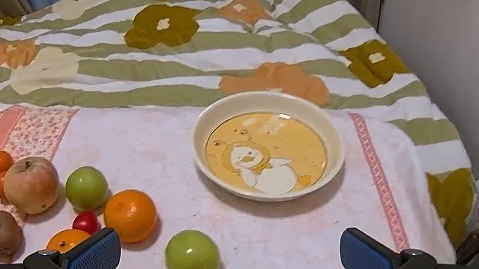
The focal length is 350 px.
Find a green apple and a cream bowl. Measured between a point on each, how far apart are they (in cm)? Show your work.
Green apple: pixel (193, 256), depth ≈ 30.4 cm
Cream bowl: pixel (267, 102), depth ≈ 50.9 cm
Difference across the image ≈ 19.1 cm
Depth difference = 50.9 - 30.4 = 20.5 cm
Distance = √(difference across the image² + depth difference²) = √(19.1² + 20.5²) = 28.0 cm
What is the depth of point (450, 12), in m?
0.917
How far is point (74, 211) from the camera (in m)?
0.391
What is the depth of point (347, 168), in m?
0.441
